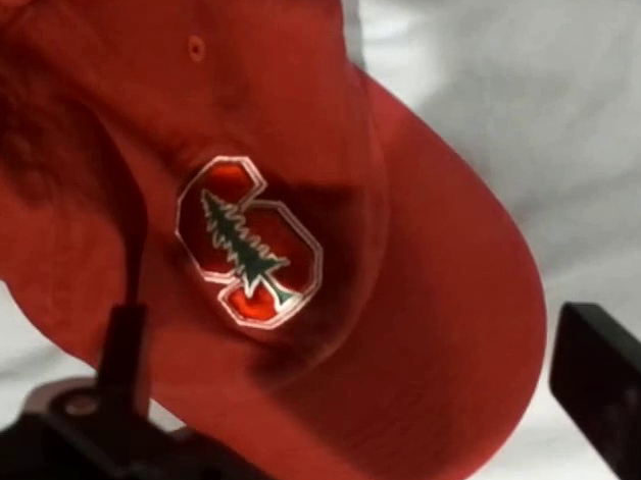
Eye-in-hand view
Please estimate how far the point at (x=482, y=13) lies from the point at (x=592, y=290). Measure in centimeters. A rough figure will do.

~10 centimeters

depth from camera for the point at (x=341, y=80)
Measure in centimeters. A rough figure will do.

Somewhere near 22 centimeters.

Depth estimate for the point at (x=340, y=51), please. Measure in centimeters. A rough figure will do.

Maybe 22 centimeters.

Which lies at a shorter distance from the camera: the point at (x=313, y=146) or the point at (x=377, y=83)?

Looks like the point at (x=313, y=146).

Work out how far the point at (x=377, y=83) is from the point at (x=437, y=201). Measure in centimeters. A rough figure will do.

Looks like 5 centimeters.

